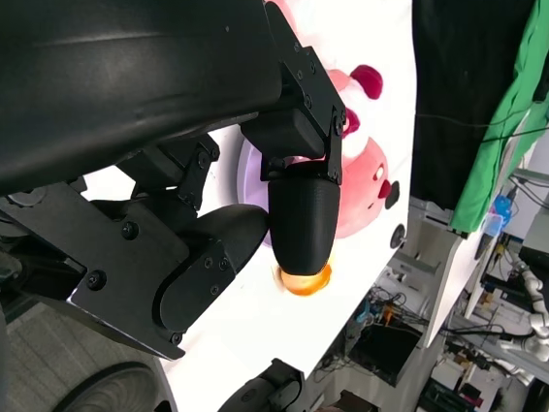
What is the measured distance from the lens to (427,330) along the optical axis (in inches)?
57.94

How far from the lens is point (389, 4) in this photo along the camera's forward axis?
0.484 metres

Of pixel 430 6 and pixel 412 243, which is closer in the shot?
pixel 430 6

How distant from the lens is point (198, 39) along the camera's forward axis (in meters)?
0.067

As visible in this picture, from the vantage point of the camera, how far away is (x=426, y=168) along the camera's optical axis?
3.405ft

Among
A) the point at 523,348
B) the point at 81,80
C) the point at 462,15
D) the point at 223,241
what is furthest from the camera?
the point at 523,348

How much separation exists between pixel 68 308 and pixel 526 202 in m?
1.985

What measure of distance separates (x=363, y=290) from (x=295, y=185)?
2.359ft

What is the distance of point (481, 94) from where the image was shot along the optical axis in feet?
2.772

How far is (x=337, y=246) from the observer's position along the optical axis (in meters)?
0.617

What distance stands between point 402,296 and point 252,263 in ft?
8.204

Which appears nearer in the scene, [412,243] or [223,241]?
[223,241]

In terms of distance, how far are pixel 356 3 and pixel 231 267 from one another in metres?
0.413

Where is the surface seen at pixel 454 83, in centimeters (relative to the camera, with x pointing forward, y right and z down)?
(86.5, 41.5, -28.2)

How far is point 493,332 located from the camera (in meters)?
2.238

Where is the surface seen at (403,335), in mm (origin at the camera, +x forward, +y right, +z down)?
(2752, 939, 943)

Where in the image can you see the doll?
[367,169]

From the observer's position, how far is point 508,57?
0.773 m
